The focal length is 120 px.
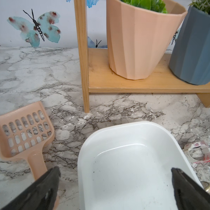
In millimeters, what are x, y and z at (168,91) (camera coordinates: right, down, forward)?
(149, -29, 263)

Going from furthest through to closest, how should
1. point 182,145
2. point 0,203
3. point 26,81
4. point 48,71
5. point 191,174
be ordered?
1. point 48,71
2. point 26,81
3. point 182,145
4. point 0,203
5. point 191,174

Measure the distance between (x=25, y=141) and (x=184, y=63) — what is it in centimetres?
36.4

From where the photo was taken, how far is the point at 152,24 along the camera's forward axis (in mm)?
164

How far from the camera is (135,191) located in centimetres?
19.7

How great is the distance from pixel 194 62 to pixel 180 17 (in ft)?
0.354

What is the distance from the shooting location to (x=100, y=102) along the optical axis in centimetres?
31.5

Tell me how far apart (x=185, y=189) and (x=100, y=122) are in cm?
21.9

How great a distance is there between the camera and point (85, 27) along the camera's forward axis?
16.0 centimetres

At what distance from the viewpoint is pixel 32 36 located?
1.432ft

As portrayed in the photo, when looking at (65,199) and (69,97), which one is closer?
(65,199)

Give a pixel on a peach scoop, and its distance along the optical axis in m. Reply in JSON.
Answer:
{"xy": [24, 130], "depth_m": 0.253}

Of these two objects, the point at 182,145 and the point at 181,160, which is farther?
the point at 182,145

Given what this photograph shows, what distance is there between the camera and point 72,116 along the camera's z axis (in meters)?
0.284

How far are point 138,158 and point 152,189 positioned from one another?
2.06 inches

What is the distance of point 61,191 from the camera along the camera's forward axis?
0.197m

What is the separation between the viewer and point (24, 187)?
0.199m

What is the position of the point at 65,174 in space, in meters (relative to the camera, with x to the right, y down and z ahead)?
(-0.068, 0.115, 0.212)
